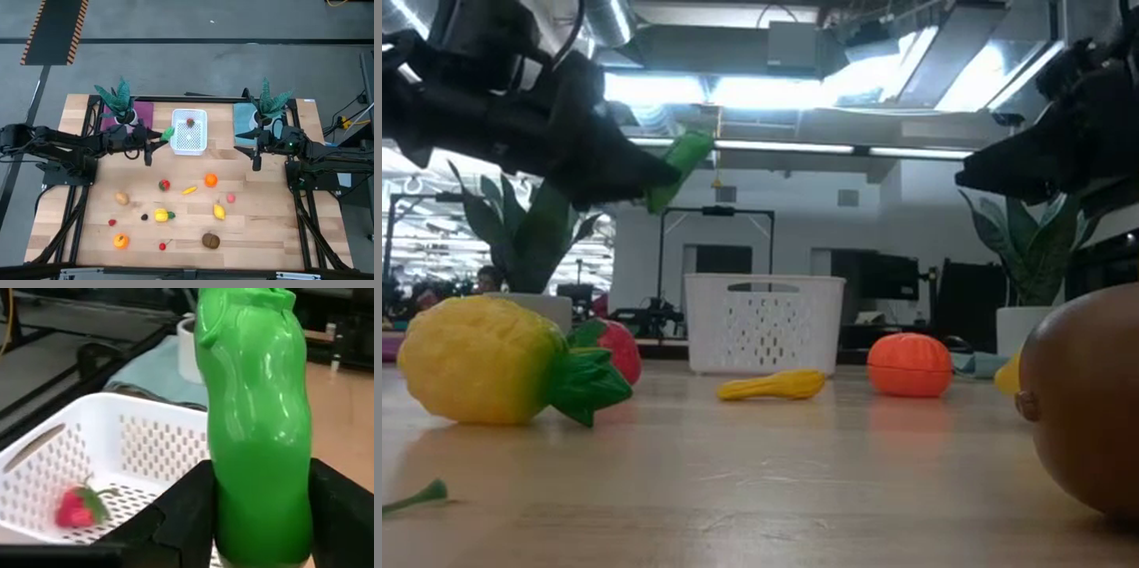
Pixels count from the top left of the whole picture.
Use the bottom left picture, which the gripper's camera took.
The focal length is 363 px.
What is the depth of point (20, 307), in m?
3.430
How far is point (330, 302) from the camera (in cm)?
86.8
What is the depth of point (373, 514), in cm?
7.0
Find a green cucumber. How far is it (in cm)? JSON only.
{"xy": [251, 400], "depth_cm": 8.1}
